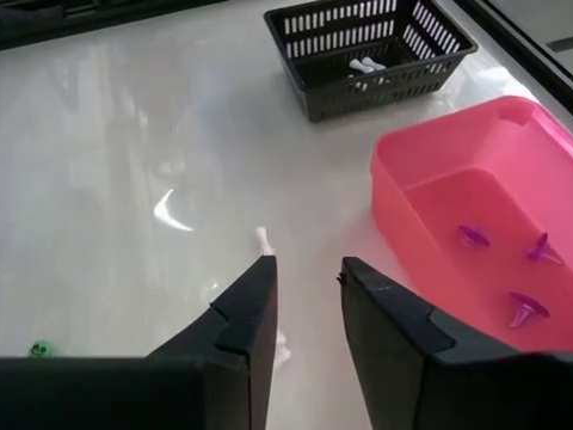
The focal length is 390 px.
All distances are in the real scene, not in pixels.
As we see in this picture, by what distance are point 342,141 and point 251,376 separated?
11.65 inches

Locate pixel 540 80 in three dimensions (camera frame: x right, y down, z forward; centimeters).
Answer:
(24.2, -12.8, 36.9)

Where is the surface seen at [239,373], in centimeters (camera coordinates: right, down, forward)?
(-0.6, 2.0, 5.0)

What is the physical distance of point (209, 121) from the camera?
35.4 cm

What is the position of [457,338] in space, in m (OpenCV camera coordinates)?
(0.028, 0.020, 0.064)

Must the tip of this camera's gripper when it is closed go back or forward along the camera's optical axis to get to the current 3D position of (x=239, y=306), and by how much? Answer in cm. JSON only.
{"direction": "back", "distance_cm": 3.5}

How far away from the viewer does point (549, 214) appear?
10.80 inches

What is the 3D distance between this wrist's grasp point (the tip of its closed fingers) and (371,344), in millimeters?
29

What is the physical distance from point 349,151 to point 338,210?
6.1 centimetres

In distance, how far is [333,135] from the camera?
34.0cm

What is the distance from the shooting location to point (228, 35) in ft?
1.391

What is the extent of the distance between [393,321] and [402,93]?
0.312m

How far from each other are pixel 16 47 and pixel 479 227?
1.654 feet

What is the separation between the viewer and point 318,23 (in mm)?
368

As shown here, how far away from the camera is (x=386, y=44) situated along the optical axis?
39.7 cm

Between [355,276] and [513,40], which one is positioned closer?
[355,276]

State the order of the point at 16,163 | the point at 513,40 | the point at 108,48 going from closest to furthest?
1. the point at 16,163
2. the point at 513,40
3. the point at 108,48

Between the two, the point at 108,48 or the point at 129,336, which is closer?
the point at 129,336

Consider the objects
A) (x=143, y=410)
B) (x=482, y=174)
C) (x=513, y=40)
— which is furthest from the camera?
(x=513, y=40)

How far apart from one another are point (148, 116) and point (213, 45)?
11.7cm

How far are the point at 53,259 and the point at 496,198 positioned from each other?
336 mm

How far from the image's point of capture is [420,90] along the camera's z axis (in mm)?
349

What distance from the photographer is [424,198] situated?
301 millimetres

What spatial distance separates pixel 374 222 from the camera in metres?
0.293

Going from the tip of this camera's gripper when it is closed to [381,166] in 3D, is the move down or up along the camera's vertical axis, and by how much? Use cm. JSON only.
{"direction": "up", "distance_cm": 4.7}

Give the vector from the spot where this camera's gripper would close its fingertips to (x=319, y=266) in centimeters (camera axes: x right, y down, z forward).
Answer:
(1.4, 1.9, 16.6)

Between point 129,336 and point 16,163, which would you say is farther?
point 16,163
